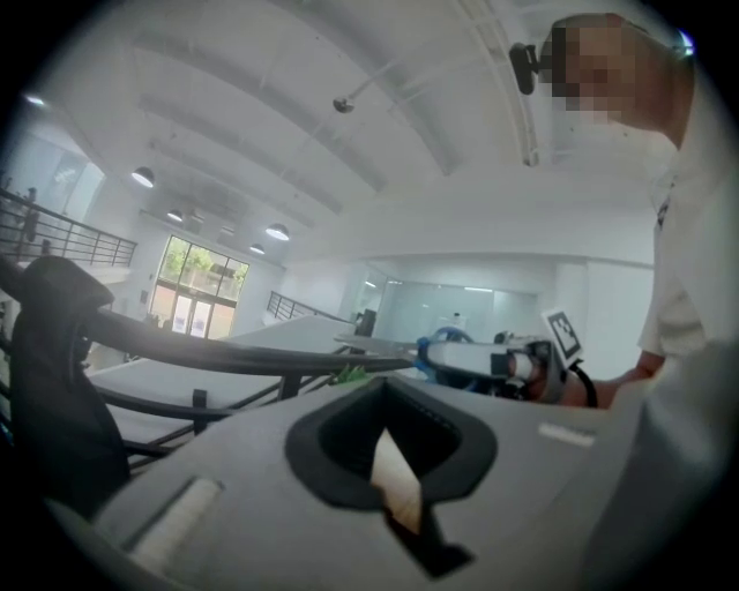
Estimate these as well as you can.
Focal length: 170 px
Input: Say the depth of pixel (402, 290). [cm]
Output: 484.3 cm, roughly.
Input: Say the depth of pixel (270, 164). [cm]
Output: 298.2 cm, roughly.
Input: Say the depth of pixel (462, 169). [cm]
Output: 225.0 cm, roughly.
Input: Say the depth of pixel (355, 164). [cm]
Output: 282.8 cm, roughly.
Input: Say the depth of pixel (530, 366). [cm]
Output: 12.3 cm, roughly.
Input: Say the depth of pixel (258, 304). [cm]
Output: 597.6 cm, roughly.
